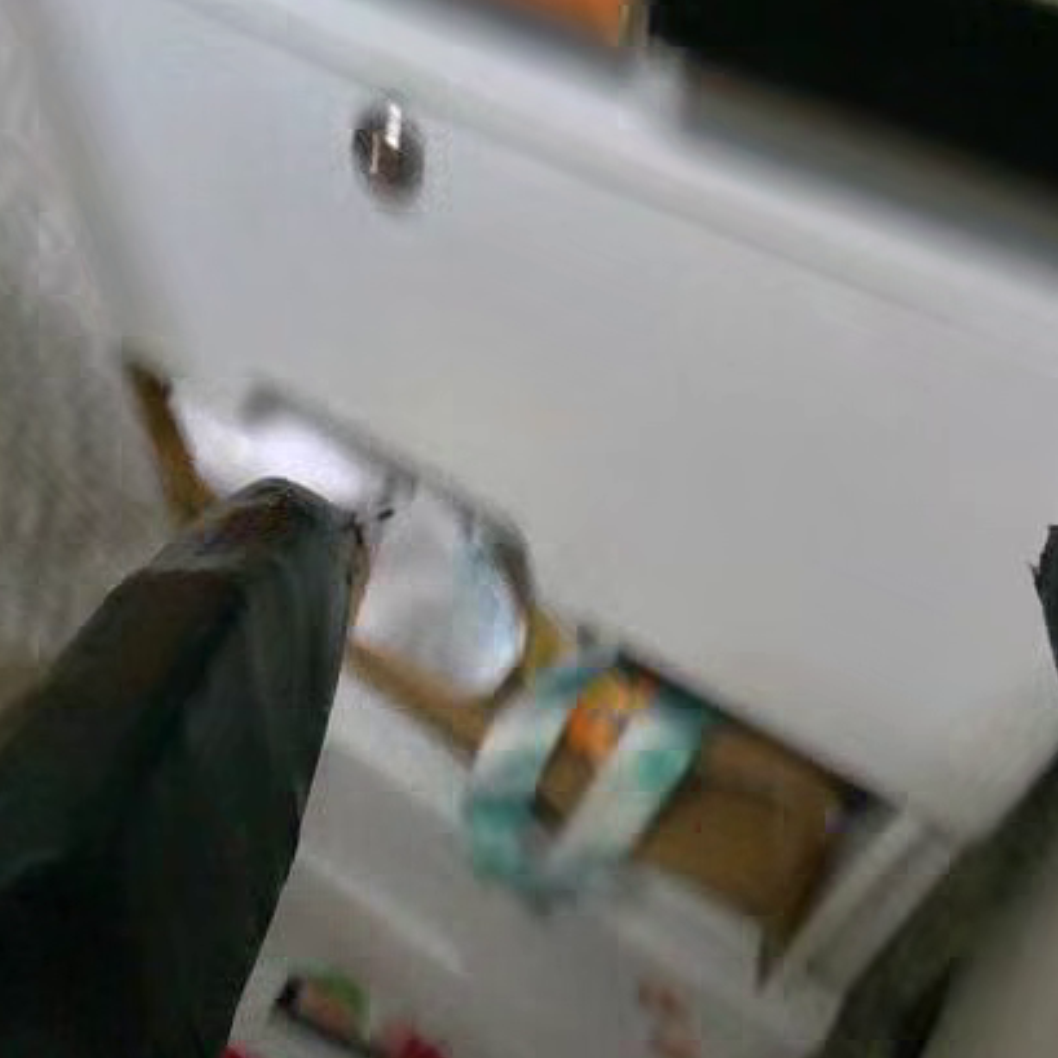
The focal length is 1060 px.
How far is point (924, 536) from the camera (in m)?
0.245
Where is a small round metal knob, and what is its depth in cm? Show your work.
Pixel: (391, 148)
Endpoints: (389, 99), (389, 203)
Size in pixels = 203 - 99 = 104 px
Actual size ≈ 2.6 cm
Depth = focal length · actual size / size in pixels = 1060 · 2.6 / 104 = 26.5 cm
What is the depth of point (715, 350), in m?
0.245
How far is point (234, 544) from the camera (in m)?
0.080
